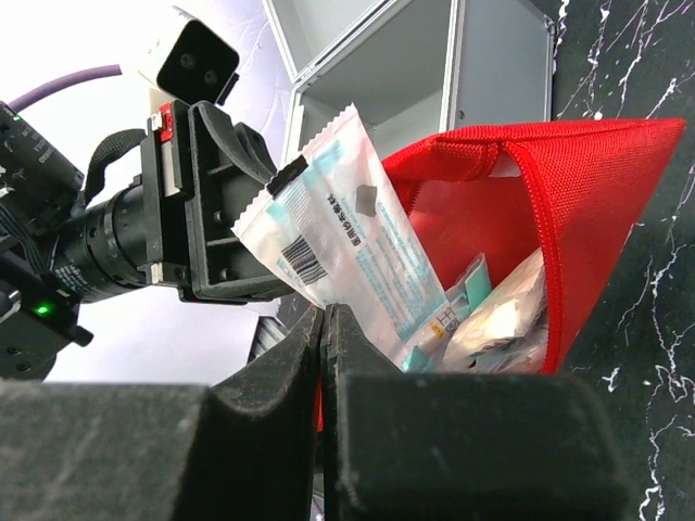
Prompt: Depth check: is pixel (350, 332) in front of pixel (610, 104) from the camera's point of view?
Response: Yes.

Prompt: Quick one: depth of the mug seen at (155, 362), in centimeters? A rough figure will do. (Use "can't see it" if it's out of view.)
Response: can't see it

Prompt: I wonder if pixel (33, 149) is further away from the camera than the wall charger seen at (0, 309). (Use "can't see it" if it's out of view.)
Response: can't see it

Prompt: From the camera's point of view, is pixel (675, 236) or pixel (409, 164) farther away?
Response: pixel (675, 236)

